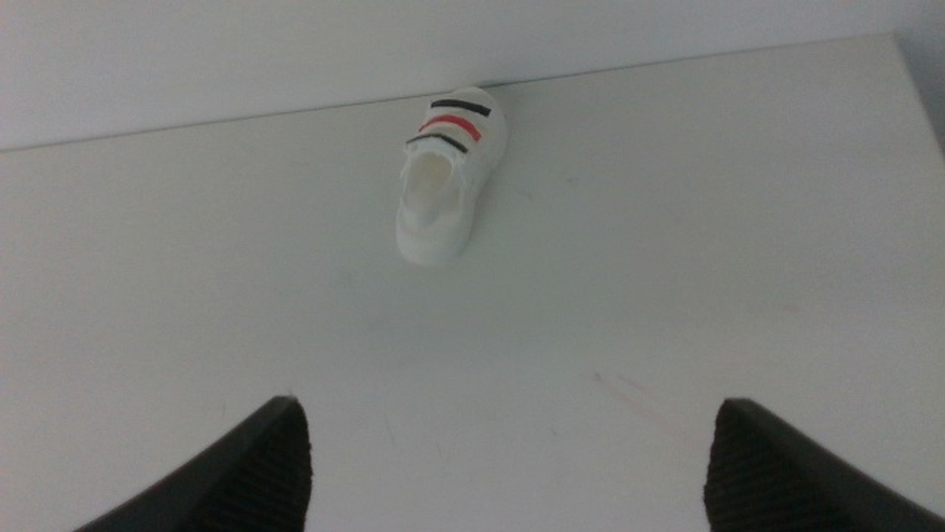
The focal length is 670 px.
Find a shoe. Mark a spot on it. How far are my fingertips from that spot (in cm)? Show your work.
Where the fingertips would meet: at (503, 449), depth ≈ 11.9 cm
Shoe: at (454, 152), depth ≈ 40.3 cm
Ahead = object depth - fingertip depth = 40.3 - 11.9 = 28.4 cm
Right of the fingertips ≈ -1.3 cm
Down from the fingertips ≈ -10.2 cm
Total distance = √(ahead² + right² + down²) = √(28.4² + (-1.3)² + (-10.2)²) = 30.2 cm
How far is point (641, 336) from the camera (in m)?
0.388
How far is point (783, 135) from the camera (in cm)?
43.1
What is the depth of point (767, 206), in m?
0.411
